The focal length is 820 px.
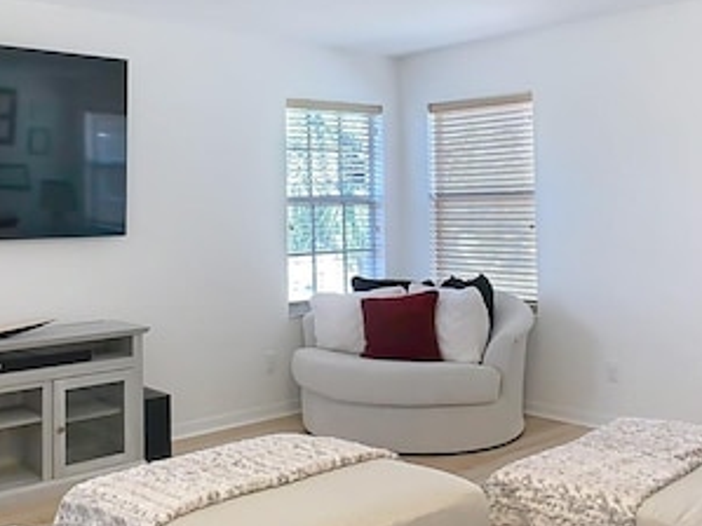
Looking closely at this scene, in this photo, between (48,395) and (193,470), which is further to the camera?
(48,395)

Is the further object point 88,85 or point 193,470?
point 88,85

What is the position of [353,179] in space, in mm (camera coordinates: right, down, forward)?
(10, -564, 5543)

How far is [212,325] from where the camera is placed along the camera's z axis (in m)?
4.77

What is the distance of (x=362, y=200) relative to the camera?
5615 millimetres

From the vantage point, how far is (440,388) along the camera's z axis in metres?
4.30

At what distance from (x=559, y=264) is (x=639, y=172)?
2.33 feet

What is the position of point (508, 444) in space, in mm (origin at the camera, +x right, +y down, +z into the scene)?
(835, 971, 4459)

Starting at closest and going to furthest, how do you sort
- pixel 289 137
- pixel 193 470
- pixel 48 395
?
pixel 193 470 → pixel 48 395 → pixel 289 137

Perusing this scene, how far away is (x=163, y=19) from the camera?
4438mm

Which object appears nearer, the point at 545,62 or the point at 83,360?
the point at 83,360

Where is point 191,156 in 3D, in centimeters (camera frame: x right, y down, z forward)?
(-92, -61, 465)

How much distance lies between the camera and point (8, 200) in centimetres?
392

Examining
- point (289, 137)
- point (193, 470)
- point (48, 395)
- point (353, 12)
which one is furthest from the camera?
point (289, 137)

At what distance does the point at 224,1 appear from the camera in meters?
4.09

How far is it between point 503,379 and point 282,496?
2354 millimetres

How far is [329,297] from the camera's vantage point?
489cm

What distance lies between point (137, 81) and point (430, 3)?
63.5 inches

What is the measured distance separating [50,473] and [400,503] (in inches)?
81.9

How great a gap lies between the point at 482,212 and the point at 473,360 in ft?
3.92

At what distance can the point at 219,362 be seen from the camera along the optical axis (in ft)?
15.8

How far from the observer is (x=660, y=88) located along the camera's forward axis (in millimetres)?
4429

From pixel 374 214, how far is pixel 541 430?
1856 millimetres
